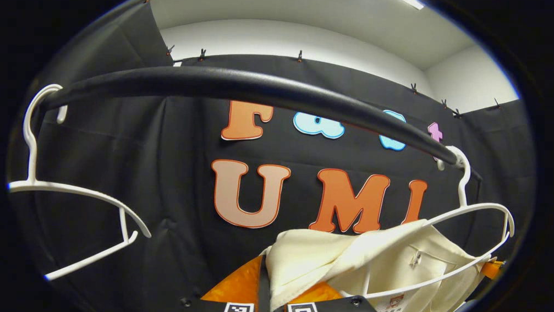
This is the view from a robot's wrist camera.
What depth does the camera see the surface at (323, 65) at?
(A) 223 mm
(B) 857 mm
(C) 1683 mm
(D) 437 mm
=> B
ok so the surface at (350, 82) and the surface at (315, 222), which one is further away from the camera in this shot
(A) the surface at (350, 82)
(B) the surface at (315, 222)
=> A
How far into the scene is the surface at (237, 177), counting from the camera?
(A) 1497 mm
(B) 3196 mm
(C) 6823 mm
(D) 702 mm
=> D
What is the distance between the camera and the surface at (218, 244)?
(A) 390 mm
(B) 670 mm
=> B
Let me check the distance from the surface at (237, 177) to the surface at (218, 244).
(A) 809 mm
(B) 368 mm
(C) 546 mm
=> B
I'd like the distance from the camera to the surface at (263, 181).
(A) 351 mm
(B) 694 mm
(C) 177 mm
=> B
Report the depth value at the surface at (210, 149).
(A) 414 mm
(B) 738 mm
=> B
